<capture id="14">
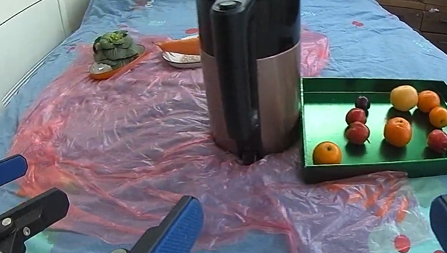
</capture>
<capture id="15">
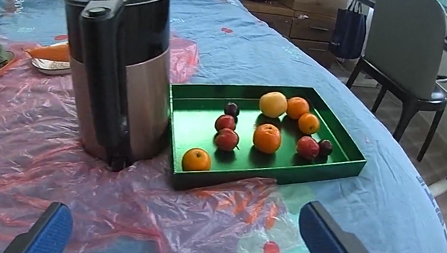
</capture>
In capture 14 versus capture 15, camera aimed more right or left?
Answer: left
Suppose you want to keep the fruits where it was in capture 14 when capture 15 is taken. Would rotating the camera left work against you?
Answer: no
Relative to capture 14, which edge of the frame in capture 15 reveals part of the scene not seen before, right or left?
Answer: right
